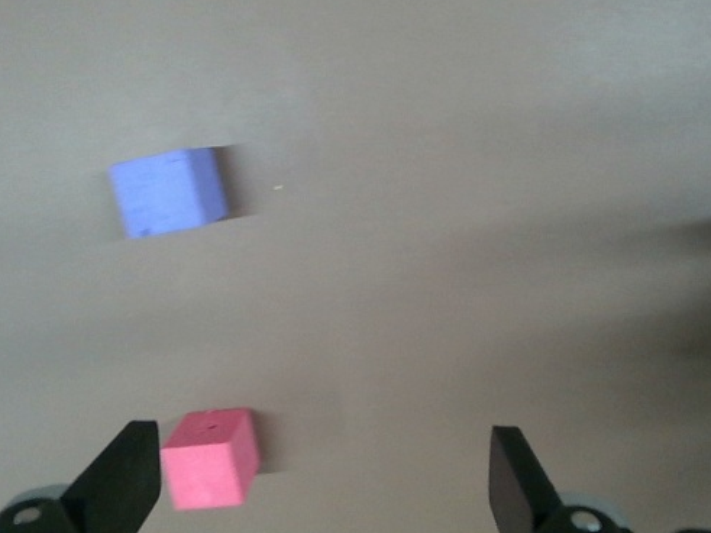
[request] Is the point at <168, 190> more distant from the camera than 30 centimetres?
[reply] Yes.
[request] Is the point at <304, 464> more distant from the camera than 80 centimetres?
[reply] No.
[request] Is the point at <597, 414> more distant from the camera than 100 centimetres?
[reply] No.
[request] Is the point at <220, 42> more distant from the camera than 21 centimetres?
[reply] Yes.
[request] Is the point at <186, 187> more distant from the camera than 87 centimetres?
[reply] No.
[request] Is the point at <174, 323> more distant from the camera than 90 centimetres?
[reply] No.
